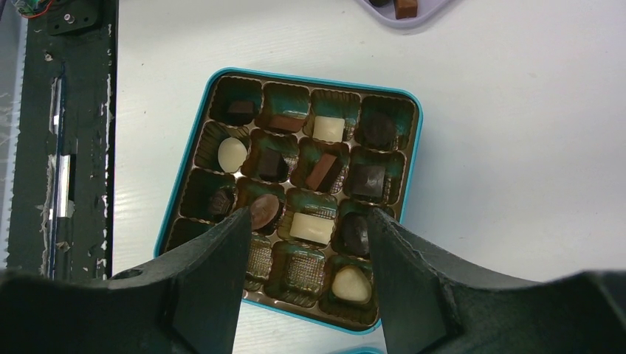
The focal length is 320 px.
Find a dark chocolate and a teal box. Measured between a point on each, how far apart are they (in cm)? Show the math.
Dark chocolate: pixel (327, 169), depth ≈ 27.1 cm
Teal box: pixel (294, 265), depth ≈ 27.2 cm
Difference across the image ≈ 8.6 cm
Depth difference = 27.2 − 27.1 = 0.1 cm
Straight-line distance = √(difference across the image² + depth difference²) = √(8.6² + 0.1²) = 8.6 cm
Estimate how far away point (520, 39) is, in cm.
29.8
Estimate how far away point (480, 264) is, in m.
0.263
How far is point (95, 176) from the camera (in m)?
0.342
